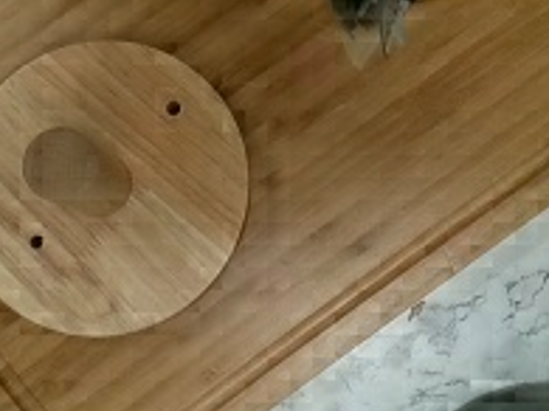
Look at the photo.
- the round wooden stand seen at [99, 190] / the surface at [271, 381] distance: 5.3 inches
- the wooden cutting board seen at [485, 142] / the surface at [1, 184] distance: 9.2 inches
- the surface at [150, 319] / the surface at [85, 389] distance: 2.2 inches
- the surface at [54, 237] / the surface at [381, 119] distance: 6.6 inches
